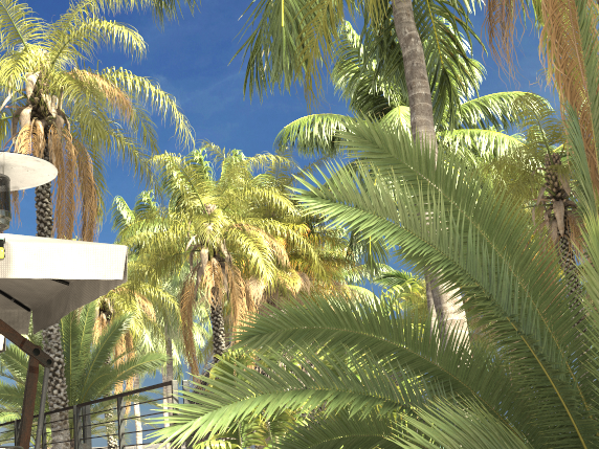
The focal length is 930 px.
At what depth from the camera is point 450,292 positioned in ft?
40.7

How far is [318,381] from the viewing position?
15.5 ft

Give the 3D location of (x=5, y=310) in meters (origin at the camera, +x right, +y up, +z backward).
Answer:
(-2.39, -0.70, -7.39)

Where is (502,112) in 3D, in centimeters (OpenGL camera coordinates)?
(642, 356, -3034)

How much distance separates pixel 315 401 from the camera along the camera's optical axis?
4.57 metres

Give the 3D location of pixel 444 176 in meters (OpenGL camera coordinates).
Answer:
(0.85, 0.28, -5.60)

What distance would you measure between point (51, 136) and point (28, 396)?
48.4 ft

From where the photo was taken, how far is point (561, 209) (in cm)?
2084

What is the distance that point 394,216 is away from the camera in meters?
4.55

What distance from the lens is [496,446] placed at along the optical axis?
12.6 feet

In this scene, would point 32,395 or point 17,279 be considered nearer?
point 32,395

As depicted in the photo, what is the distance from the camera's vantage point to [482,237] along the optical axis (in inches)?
216

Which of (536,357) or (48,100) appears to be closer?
(536,357)

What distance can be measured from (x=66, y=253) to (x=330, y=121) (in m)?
25.0

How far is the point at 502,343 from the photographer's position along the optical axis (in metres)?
5.98

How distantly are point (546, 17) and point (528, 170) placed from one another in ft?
44.9

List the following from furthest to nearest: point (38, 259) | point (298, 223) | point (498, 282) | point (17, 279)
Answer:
point (298, 223) > point (17, 279) > point (38, 259) > point (498, 282)

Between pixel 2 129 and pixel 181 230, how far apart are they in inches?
190

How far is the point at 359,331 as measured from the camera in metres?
5.81

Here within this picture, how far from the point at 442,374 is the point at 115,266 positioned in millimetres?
2033

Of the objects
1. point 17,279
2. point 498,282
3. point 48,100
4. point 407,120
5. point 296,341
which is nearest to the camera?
point 498,282

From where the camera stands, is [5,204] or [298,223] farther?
[298,223]

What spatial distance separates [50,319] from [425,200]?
123 inches
